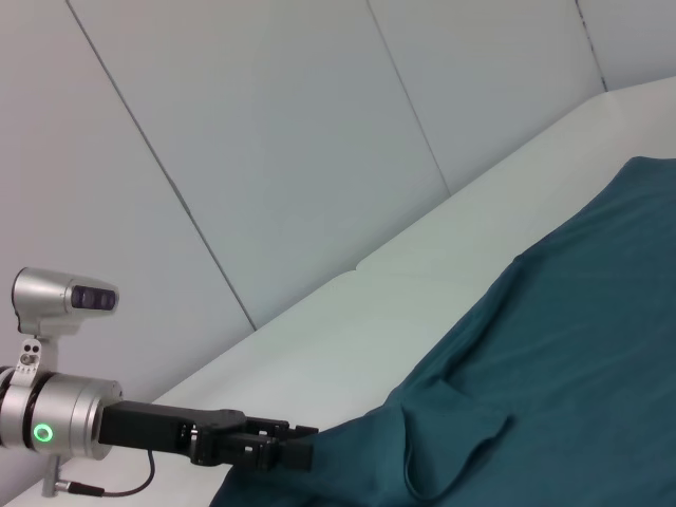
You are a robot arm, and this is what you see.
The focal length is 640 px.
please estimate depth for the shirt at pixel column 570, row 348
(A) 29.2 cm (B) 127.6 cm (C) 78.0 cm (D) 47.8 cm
(D) 47.8 cm
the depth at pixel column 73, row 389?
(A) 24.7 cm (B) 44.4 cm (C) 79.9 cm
(B) 44.4 cm
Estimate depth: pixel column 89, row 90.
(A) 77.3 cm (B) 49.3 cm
(A) 77.3 cm
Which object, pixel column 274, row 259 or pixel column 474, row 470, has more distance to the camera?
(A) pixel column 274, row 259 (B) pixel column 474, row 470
(A) pixel column 274, row 259
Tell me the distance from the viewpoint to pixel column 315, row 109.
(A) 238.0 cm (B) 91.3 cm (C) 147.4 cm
(B) 91.3 cm
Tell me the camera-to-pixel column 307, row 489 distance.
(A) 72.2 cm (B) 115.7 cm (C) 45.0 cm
(C) 45.0 cm
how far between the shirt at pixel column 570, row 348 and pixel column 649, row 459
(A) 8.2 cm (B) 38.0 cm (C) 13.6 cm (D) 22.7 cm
(C) 13.6 cm
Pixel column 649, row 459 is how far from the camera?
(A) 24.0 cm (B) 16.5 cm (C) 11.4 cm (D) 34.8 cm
(D) 34.8 cm
